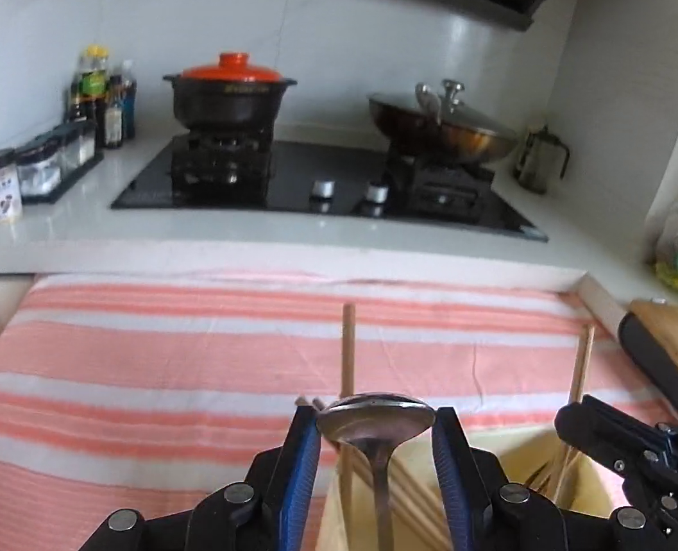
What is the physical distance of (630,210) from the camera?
71.5 cm

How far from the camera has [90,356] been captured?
0.354 meters

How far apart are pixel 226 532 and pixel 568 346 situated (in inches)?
22.12

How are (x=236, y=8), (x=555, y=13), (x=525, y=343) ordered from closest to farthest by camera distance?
1. (x=525, y=343)
2. (x=236, y=8)
3. (x=555, y=13)

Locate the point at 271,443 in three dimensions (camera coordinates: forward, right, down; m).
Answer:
(0.313, -0.060, 0.141)

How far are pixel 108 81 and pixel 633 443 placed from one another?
103.1 centimetres

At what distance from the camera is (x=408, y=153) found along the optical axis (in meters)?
0.757

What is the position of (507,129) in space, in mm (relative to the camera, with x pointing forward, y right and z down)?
(717, 333, -305)

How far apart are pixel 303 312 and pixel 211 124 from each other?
0.400m

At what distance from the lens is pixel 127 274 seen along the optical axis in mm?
477

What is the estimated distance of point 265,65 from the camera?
34.61 inches

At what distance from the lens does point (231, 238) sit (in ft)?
1.617

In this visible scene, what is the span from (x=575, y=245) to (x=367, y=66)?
2.164ft

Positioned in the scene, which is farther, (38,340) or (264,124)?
(264,124)

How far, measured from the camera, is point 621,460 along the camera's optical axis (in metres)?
0.111

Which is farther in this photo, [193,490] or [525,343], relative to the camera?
[525,343]

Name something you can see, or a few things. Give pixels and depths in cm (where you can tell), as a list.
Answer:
- striped pink-and-white cloth [119, 380]: 33.9 cm
- black gas hob [312, 181]
- orange lid [232, 72]: 60.4 cm
- steel spoon [376, 416]: 12.3 cm
- lidded wok [444, 126]: 62.3 cm

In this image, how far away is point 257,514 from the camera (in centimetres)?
7.0
